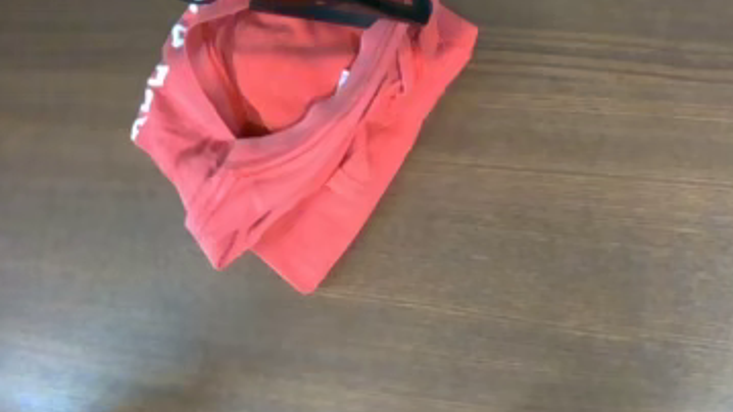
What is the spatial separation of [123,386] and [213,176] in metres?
0.186

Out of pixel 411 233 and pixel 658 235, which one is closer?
pixel 658 235

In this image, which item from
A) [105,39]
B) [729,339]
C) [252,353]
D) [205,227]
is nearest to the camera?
[729,339]

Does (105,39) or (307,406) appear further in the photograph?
(105,39)

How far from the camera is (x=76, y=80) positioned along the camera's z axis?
0.597 m

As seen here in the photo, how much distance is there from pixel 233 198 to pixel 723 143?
1.061ft

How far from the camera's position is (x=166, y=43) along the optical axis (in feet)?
1.701

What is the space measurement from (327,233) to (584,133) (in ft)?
0.629

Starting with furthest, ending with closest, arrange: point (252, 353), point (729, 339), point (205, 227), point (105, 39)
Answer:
point (105, 39) → point (252, 353) → point (205, 227) → point (729, 339)

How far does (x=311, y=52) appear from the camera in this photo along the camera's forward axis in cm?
45.5

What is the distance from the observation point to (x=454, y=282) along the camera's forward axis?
45.3 centimetres

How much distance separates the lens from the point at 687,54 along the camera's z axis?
16.81 inches

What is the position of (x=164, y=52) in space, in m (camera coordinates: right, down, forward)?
(-0.146, -0.114, 0.520)

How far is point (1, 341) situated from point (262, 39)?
1.070ft

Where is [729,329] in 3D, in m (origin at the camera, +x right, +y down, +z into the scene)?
(0.228, 0.078, 0.385)

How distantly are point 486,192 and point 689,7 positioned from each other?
19.1cm

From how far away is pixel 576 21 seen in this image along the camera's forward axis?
459 mm

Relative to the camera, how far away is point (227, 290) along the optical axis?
511 mm

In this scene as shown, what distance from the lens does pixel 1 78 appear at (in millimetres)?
625

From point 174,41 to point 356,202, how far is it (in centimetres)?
17.4

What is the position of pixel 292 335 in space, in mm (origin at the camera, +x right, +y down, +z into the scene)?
(-50, 93, 486)

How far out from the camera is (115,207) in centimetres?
55.9

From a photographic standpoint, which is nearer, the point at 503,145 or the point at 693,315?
the point at 693,315
